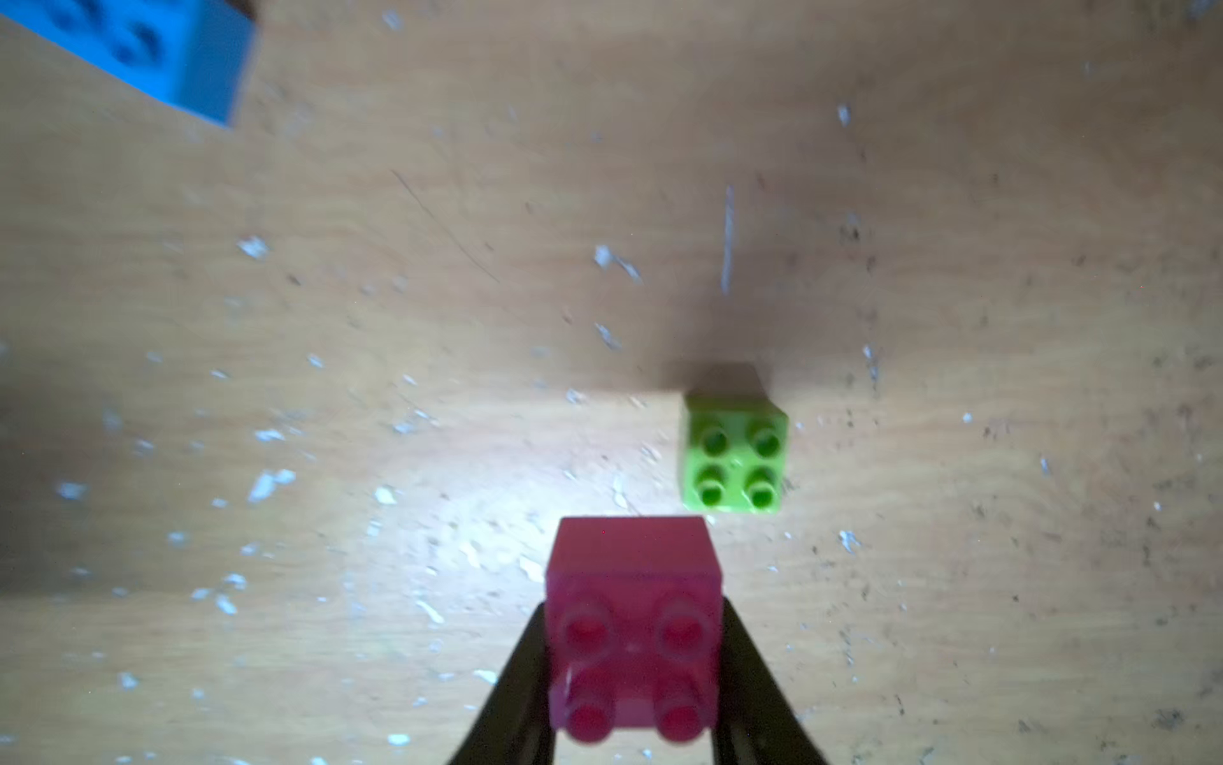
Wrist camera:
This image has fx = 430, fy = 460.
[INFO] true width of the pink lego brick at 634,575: 29 mm
